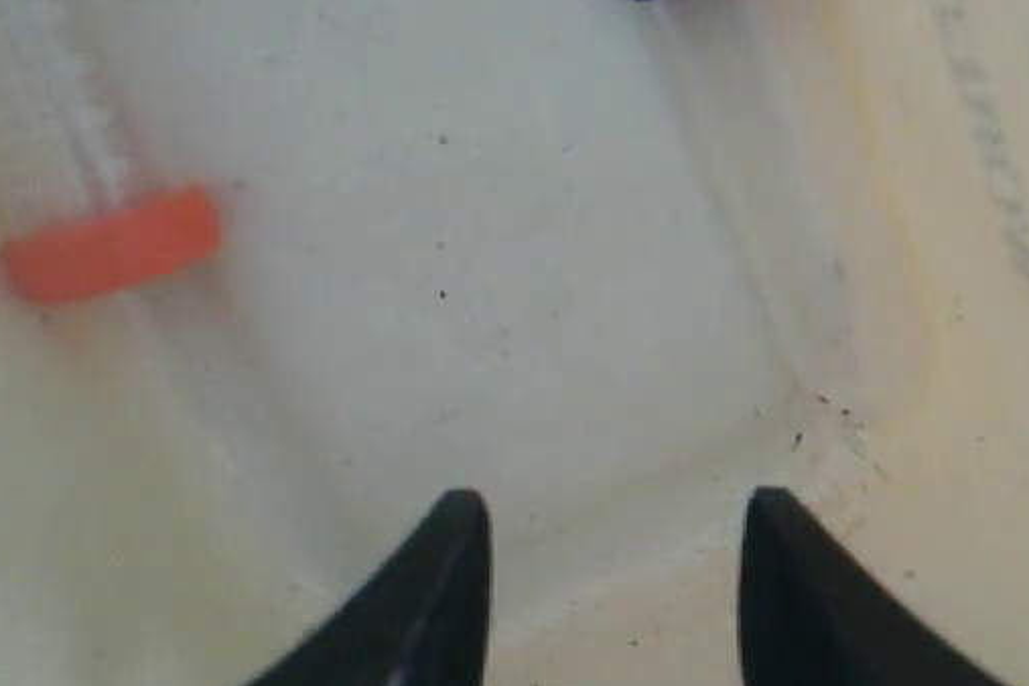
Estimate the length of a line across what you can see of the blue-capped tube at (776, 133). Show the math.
True span: about 3.4 cm
Edge pixels: (700, 159), (858, 106)
Span in the image = sqrt((858 - 700)^2 + (159 - 106)^2) = 167 px
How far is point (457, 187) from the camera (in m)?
0.20
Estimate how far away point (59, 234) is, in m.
0.18
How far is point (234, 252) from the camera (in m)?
0.20
